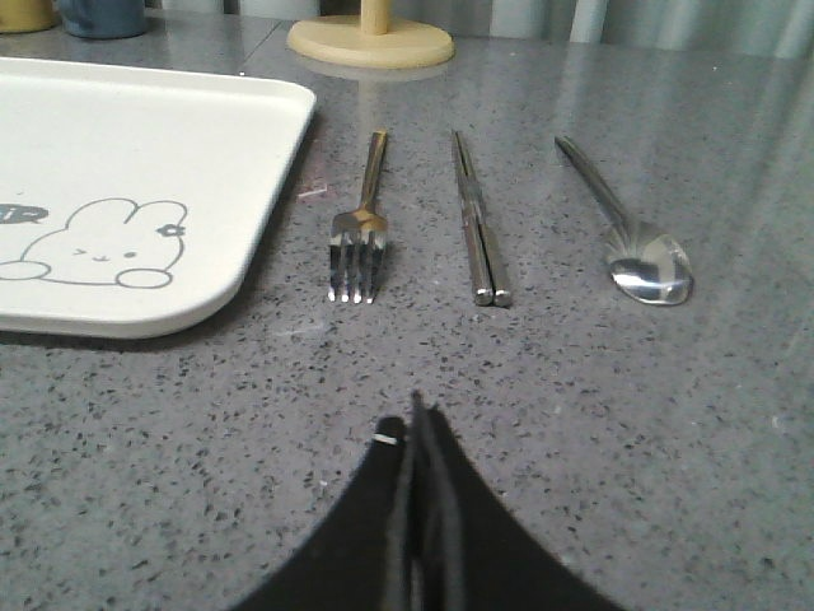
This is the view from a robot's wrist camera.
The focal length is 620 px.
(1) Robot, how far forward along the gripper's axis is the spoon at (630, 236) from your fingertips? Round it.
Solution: Approximately 19 cm
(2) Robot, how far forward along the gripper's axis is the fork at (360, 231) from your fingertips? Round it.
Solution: Approximately 15 cm
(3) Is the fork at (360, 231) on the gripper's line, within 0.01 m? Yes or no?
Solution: No
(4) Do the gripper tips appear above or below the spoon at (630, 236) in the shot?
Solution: Below
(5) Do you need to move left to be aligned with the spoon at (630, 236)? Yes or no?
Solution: No
